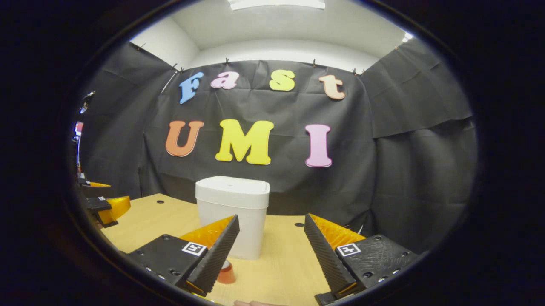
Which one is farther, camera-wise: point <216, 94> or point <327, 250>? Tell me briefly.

Looks like point <216, 94>.

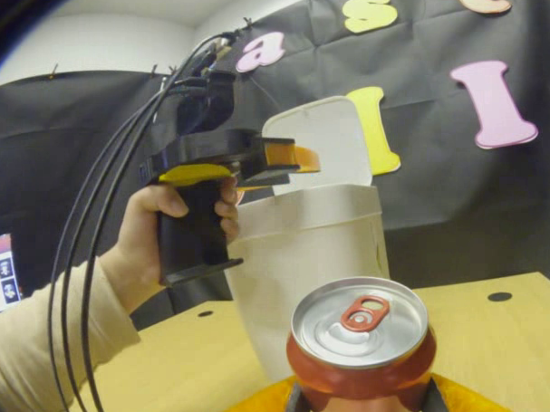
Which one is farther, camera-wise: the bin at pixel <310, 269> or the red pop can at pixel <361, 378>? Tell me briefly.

Looks like the bin.

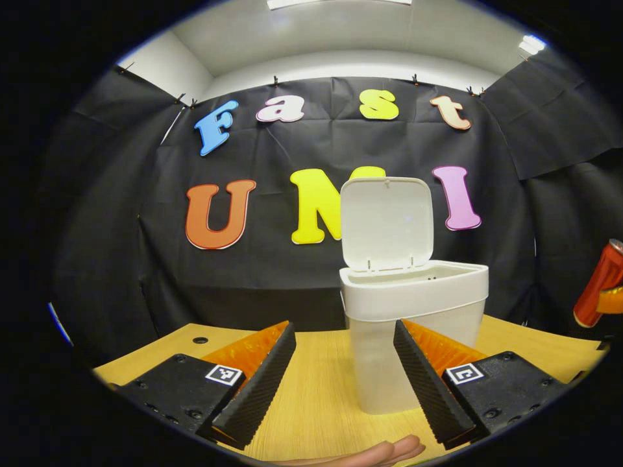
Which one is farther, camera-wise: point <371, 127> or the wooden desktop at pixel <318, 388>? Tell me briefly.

Looks like point <371, 127>.

